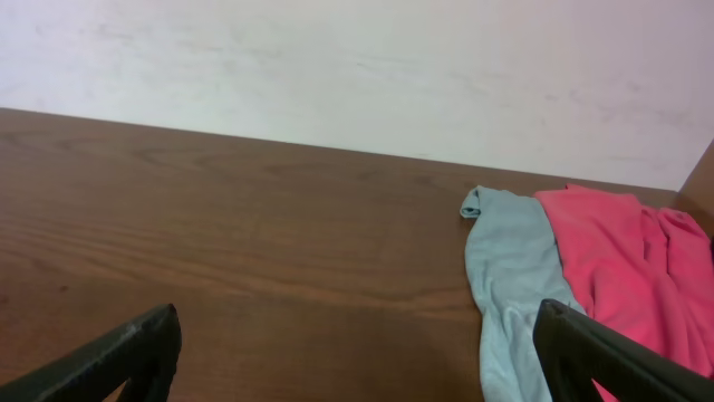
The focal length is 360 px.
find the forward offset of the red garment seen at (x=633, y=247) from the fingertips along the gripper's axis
27.4 centimeters.
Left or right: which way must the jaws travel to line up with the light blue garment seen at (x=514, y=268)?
Right.
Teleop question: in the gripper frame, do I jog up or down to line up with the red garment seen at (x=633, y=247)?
Down.
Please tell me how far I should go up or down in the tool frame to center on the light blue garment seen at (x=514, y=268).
Down: 15.2 centimeters.
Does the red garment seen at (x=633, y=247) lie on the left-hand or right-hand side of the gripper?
Right.
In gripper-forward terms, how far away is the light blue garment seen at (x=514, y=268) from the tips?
24.4 centimeters.
